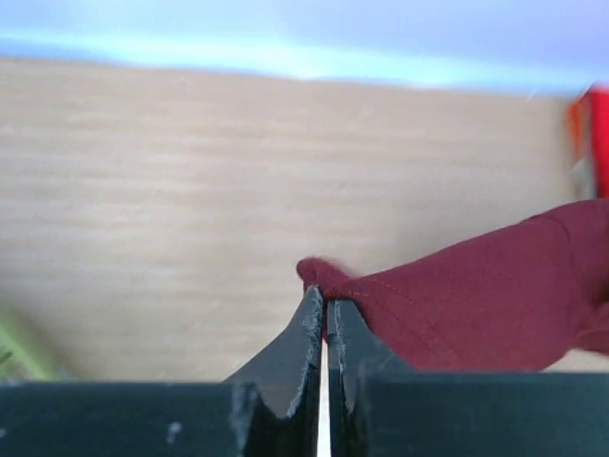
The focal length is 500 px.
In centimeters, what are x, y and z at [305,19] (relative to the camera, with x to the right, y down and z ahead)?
(0.2, -26.5, 64.2)

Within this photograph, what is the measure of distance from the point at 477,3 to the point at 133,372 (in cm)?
59.1

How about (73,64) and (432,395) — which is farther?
(73,64)

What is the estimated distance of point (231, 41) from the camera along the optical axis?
2.243ft

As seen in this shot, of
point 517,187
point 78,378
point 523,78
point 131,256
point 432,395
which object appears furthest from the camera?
point 523,78

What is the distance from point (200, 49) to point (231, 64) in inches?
1.75

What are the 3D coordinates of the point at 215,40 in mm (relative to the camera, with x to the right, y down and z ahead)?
(-117, -251, 682)

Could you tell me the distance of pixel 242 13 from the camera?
63.7cm

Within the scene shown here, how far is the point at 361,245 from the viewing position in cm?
61.8

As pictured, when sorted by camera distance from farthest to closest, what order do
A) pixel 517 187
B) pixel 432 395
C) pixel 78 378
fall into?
1. pixel 517 187
2. pixel 78 378
3. pixel 432 395

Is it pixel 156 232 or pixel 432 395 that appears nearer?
pixel 432 395

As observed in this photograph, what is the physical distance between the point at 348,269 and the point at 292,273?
2.68 inches

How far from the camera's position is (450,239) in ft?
2.056

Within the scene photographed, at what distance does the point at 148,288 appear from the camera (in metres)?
0.584

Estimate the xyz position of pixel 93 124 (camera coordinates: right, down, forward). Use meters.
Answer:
(-0.265, -0.132, 0.654)

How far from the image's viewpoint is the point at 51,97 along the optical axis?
0.664 meters

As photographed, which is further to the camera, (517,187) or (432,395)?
(517,187)

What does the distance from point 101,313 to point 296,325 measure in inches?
20.16

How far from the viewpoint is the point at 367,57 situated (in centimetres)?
70.2

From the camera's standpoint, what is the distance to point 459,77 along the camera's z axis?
2.350ft

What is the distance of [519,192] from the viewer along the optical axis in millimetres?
656

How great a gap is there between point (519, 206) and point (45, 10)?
650 millimetres

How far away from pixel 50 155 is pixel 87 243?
127 mm
